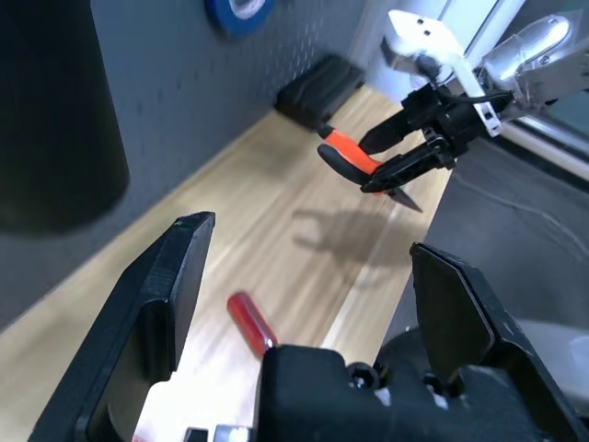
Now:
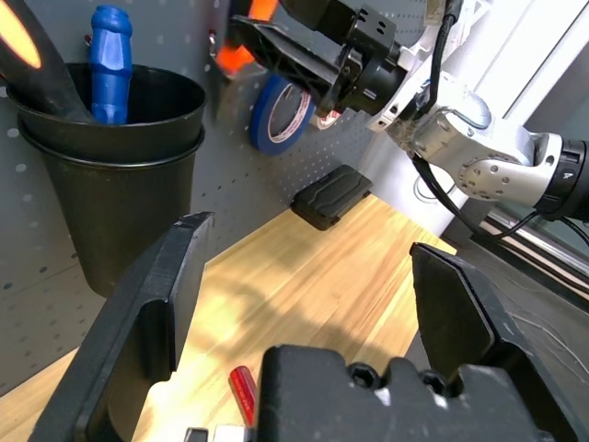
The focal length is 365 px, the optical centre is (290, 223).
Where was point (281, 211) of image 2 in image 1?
[262, 114]
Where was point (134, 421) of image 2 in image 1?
on the gripper
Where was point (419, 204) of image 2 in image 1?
hidden
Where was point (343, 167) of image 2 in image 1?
[331, 58]
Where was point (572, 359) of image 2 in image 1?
[570, 240]
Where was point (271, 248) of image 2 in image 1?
[257, 158]
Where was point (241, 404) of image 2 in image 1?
[244, 332]
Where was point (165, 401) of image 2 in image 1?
hidden
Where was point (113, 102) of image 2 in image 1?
out of view
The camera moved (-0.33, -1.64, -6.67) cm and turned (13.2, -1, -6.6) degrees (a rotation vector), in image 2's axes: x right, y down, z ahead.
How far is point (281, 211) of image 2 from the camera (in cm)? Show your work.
In image 1: (262, 114)
Lens distortion: small
Without the rotation = (262, 114) rotated by (-13.2, 1, 6.6) degrees = (277, 199)
Shift in y = 199 - 211 = -12 px
Pixels from centre = 199 - 223 = -24 px
Depth = (focal length * move down - pixels from centre * move ahead) / shift = (365 * (-1.64) - (-24) * (-6.67)) / (-12) = (-598.6 - 160.08) / (-12) = -758.68 / (-12) = 63.2 cm
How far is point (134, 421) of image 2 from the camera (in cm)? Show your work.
In image 1: it moves with the camera, so can't triangulate
Depth: about 7.6 cm
